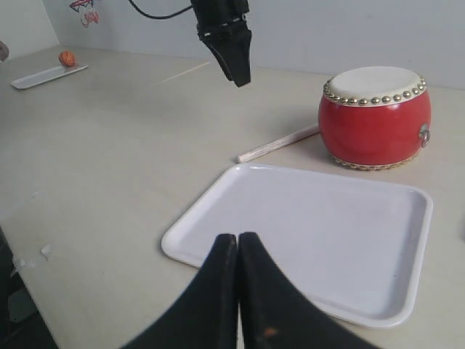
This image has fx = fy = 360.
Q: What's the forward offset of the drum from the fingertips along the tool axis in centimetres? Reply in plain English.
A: Approx. 31.8 cm.
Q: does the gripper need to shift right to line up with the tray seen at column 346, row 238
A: Yes
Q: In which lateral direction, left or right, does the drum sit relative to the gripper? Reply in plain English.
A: My answer: right.
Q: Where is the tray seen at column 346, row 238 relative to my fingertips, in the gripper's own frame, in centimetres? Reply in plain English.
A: It's 12.3 cm right, 13.7 cm down and 22.6 cm forward.
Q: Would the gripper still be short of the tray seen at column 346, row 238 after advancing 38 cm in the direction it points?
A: No
